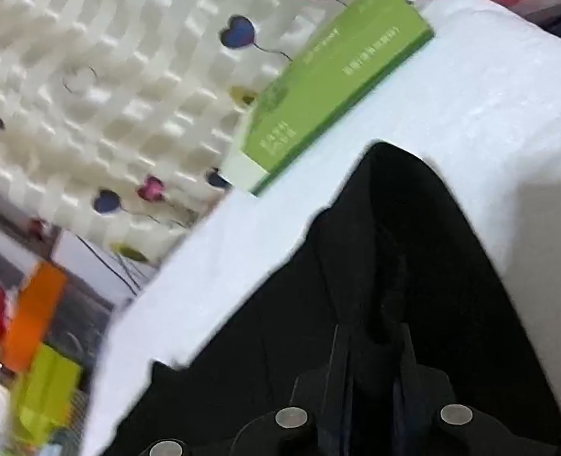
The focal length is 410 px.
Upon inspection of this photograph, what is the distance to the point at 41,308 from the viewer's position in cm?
73.0

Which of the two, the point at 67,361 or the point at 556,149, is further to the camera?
the point at 67,361

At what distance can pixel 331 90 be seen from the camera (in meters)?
0.33

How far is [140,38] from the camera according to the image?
0.50 m

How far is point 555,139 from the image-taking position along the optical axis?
14.5cm

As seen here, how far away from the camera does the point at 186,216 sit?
2.048 ft

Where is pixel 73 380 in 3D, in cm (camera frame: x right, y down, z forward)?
(-42.9, 29.3, 70.2)

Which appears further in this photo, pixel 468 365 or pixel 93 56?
pixel 93 56

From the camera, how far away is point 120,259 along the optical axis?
0.81 meters

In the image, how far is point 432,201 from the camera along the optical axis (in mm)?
177

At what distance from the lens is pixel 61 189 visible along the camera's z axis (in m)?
0.55

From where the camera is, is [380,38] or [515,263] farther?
[380,38]

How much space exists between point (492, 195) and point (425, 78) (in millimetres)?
141

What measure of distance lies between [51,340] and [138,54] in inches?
22.62

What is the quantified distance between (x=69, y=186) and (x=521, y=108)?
1.931 feet

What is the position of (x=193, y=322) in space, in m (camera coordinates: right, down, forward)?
(-0.086, 0.089, 0.379)

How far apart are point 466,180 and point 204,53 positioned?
1.405ft
